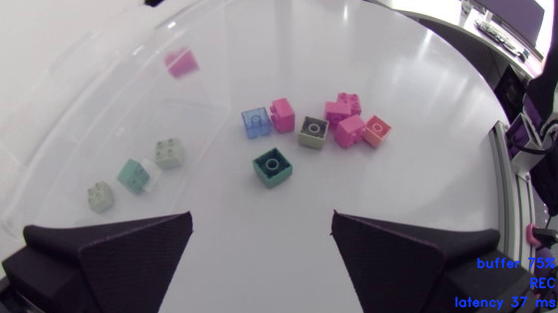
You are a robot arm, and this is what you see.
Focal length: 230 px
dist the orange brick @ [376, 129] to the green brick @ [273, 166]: 5.8 inches.
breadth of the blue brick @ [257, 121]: 1.3 inches.
